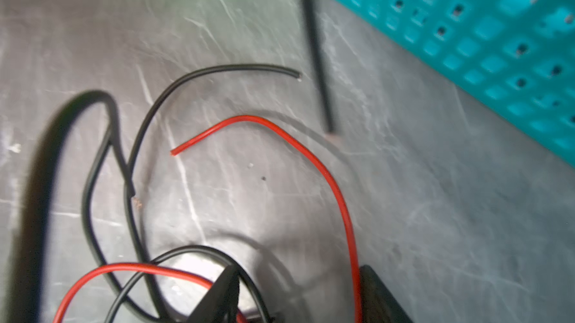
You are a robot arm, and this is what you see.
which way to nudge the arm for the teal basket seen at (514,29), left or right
right
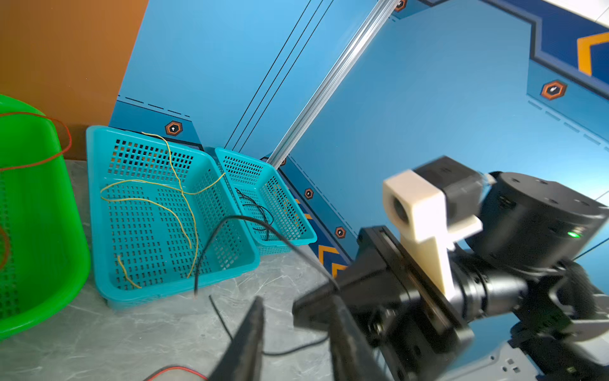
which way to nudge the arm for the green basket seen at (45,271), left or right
left
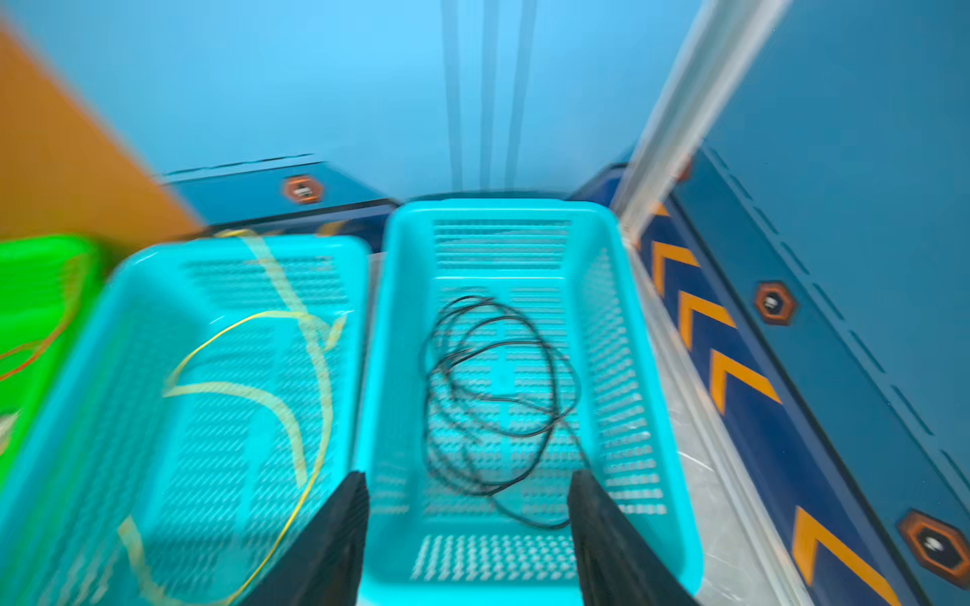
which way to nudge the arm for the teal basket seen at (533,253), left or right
right
